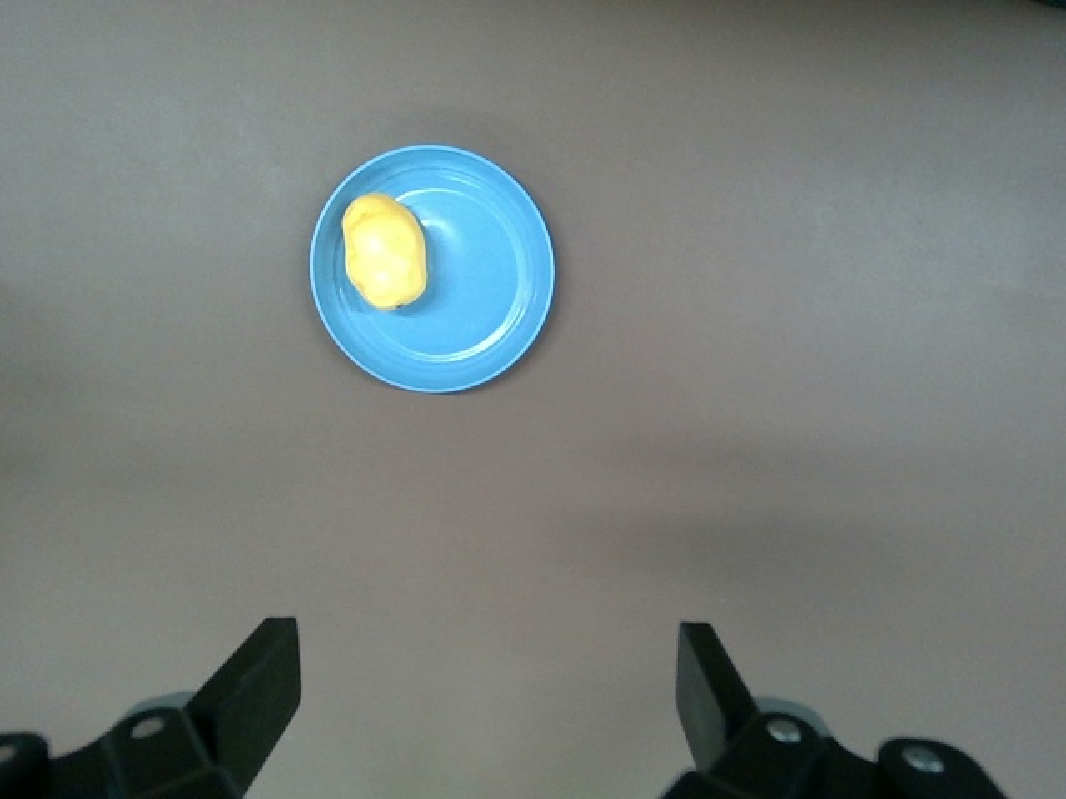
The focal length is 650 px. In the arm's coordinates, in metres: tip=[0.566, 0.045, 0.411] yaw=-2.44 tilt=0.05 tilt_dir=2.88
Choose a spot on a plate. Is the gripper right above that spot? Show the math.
Plate: at (478, 315)
Where the gripper would land: (506, 396)
Error right in the image ~ -0.023 m
Error up in the image ~ 0.072 m
Image right, in the arm's axes = (cos(yaw), sin(yaw)) = (cos(-2.44), sin(-2.44)) = (-0.764, -0.645)
Image up, in the arm's axes = (-sin(yaw), cos(yaw)) = (0.645, -0.764)
Move = error right * image right + error up * image up = -0.023 * (-0.764, -0.645) + 0.072 * (0.645, -0.764) = (0.064, -0.040) m
Goal = tip + move = (0.566, 0.045) + (0.064, -0.040) = (0.630, 0.005) m
Distance to move = sqrt(0.064**2 + (-0.040)**2) = 0.075 m
Lined up (within 0.02 m)? 0.075 >= 0.02, so no
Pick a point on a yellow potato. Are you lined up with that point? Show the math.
Yellow potato: at (383, 233)
Where the gripper would land: (506, 396)
Error right in the image ~ -0.092 m
Error up in the image ~ 0.136 m
Image right, in the arm's axes = (cos(yaw), sin(yaw)) = (cos(-2.44), sin(-2.44)) = (-0.764, -0.645)
Image up, in the arm's axes = (-sin(yaw), cos(yaw)) = (0.645, -0.764)
Move = error right * image right + error up * image up = -0.092 * (-0.764, -0.645) + 0.136 * (0.645, -0.764) = (0.158, -0.045) m
Goal = tip + move = (0.566, 0.045) + (0.158, -0.045) = (0.724, 0.000) m
Distance to move = sqrt(0.158**2 + (-0.045)**2) = 0.164 m
Lined up (within 0.02 m)? 0.164 >= 0.02, so no
